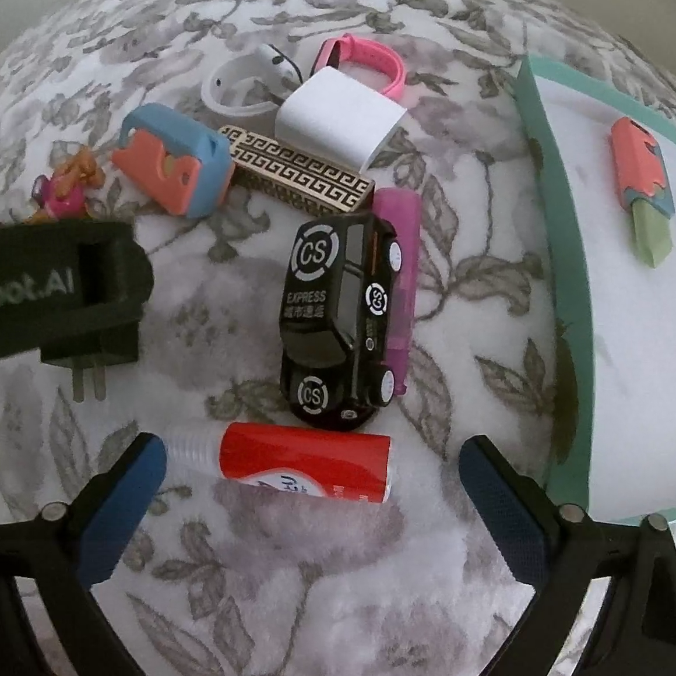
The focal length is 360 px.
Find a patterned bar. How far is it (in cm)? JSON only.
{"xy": [304, 182], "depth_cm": 13.1}
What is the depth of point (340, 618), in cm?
10.1
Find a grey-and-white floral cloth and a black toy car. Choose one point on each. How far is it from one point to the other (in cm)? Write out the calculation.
Grey-and-white floral cloth: at (233, 579), depth ~ 10.9 cm
Black toy car: at (337, 379), depth ~ 10.2 cm
Difference in the image plane ~ 8.7 cm
Depth difference = 10.9 - 10.2 = 0.7 cm
Total distance = sqrt(difference in the image plane**2 + depth difference**2) = sqrt(8.7**2 + 0.7**2) = 8.7 cm
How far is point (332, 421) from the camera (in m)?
0.10
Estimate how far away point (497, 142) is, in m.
0.15
